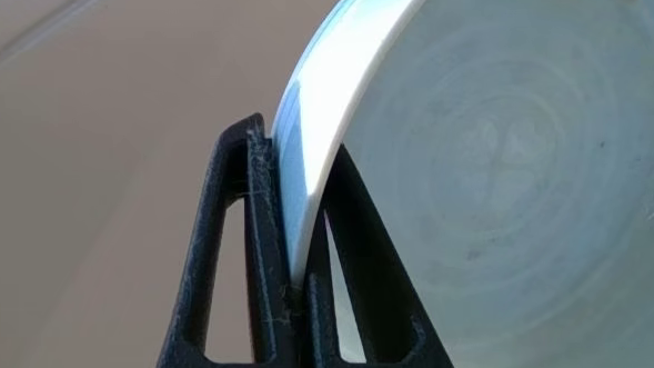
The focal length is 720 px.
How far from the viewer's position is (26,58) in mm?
387

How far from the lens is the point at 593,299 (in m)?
0.199

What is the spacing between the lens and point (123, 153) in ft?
1.162

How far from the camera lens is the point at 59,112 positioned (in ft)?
1.215

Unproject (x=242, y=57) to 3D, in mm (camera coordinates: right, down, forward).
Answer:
(-43, -64, 360)

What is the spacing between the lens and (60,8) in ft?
1.300

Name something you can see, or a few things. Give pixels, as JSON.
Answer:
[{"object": "dish", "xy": [560, 212]}]

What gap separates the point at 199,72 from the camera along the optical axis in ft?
1.187

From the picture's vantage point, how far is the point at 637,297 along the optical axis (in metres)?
0.198

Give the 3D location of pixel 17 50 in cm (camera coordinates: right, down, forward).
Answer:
(-17.7, -7.7, 39.1)

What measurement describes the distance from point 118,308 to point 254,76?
13.0cm

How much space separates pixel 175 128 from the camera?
353 mm

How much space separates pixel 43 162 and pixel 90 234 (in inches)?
2.04
